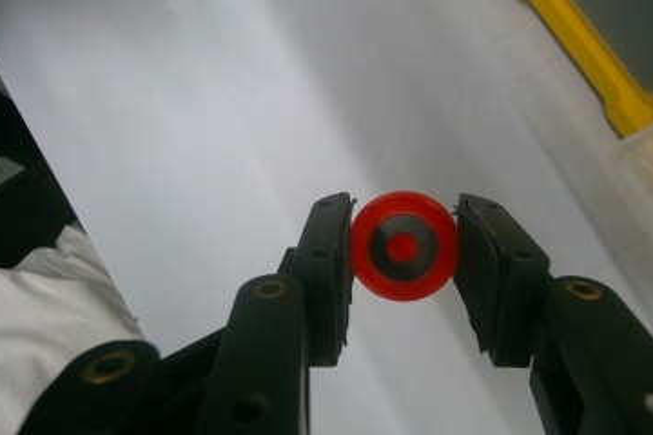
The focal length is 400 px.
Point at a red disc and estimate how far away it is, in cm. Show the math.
Pixel: (409, 203)
Edge pixels: (352, 246), (458, 246)
Span in pixels = 458 - 352 = 106 px
Physical span ≈ 2.4 cm
Distance from the camera = focal length * physical span / span in pixels = 400 * 2.4 / 106 = 9.1 cm
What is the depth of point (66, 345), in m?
0.30
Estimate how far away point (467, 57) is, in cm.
25.0
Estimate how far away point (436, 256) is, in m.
0.09
